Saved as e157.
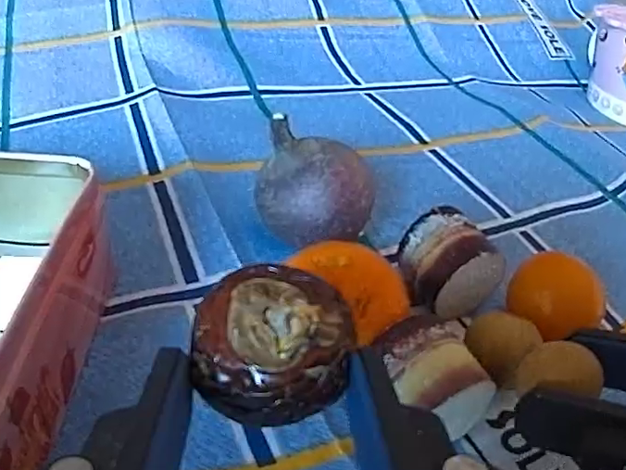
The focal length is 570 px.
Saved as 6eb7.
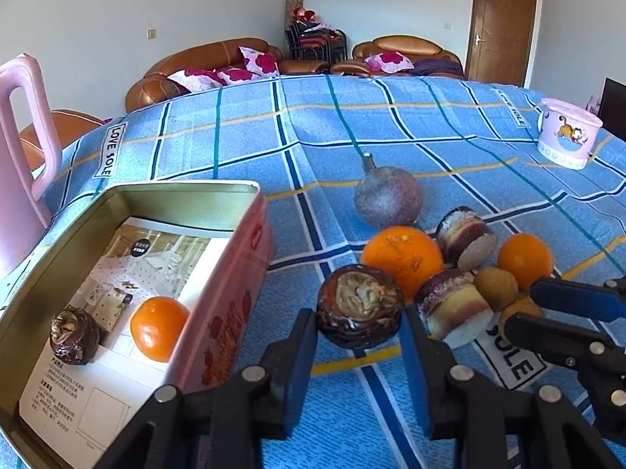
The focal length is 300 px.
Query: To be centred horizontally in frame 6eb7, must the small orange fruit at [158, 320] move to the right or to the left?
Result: right
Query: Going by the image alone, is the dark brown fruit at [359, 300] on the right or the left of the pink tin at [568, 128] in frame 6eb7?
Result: left
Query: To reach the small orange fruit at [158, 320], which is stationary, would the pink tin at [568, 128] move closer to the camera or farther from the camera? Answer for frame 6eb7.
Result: closer
